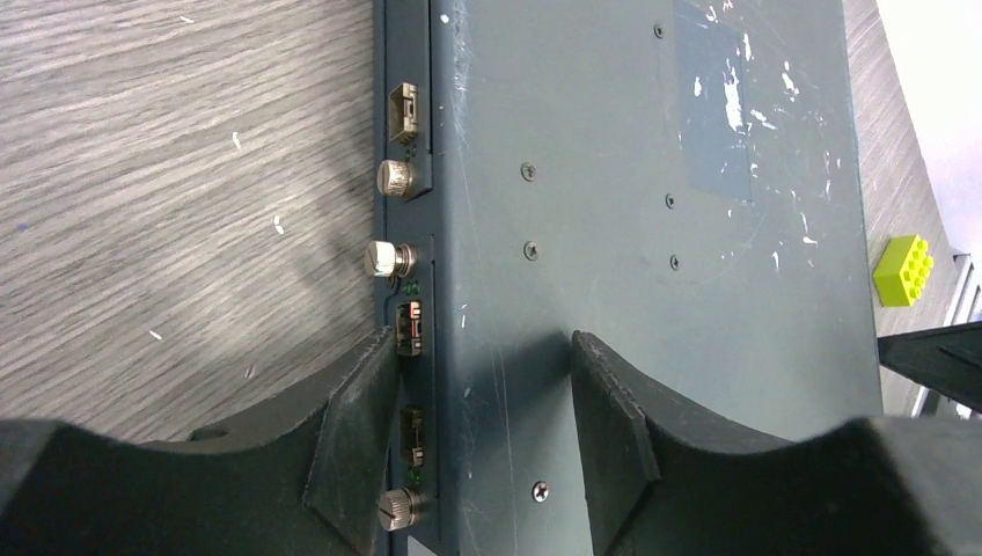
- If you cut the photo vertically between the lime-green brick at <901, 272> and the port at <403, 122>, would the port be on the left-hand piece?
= yes
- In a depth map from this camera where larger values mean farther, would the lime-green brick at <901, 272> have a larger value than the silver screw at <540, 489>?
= yes
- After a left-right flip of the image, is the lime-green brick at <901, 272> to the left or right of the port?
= left
